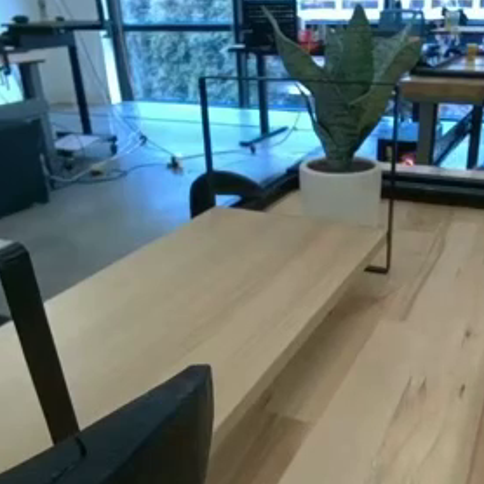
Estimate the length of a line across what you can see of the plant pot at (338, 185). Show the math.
True size ≈ 9.1 cm
Edge pixels: (300, 192), (380, 192)
Apparent size = 380 − 300 = 80 px
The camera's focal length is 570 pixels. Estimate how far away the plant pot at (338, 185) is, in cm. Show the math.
Depth = focal length × true size / apparent size = 570 × 9.1 / 80 = 64.8 cm
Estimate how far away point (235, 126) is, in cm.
474.0
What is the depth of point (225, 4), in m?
4.264
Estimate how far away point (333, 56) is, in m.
0.593
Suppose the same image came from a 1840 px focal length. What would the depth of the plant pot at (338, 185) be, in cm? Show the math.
Depth = focal length × true size / apparent size = 1840 × 9.1 / 80 = 209.3 cm
